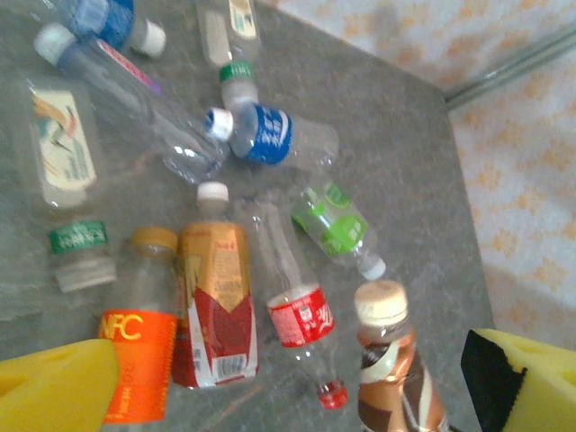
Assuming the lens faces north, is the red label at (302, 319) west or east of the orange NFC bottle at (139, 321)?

East.

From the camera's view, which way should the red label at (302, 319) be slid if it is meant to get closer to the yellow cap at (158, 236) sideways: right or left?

Left.

